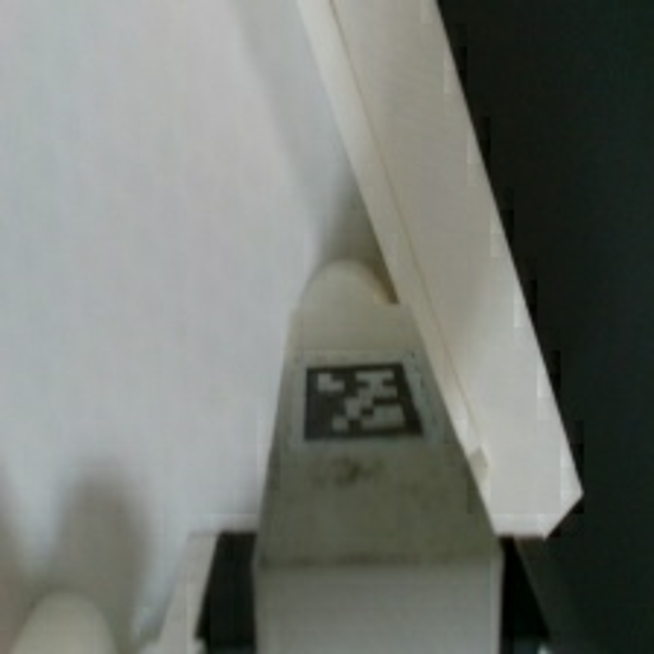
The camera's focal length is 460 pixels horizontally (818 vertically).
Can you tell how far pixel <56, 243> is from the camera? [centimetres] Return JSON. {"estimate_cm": 13.9}
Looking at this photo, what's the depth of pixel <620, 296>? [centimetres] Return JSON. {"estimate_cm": 15.0}
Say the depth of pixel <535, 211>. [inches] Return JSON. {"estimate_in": 5.7}
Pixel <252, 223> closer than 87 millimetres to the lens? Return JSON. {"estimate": false}
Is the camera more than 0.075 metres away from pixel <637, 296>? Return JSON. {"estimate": true}
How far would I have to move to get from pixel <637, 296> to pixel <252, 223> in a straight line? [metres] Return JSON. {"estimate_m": 0.124}
